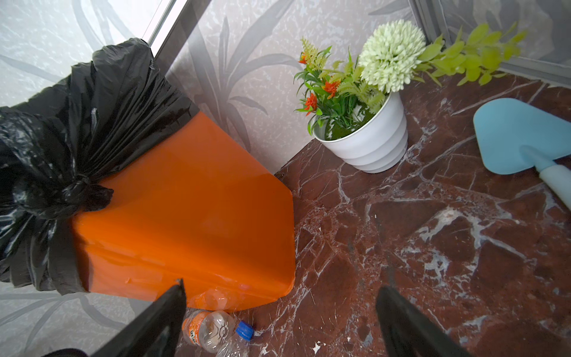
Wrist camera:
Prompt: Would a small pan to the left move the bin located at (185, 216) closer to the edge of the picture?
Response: no

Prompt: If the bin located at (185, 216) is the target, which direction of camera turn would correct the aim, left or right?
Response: left

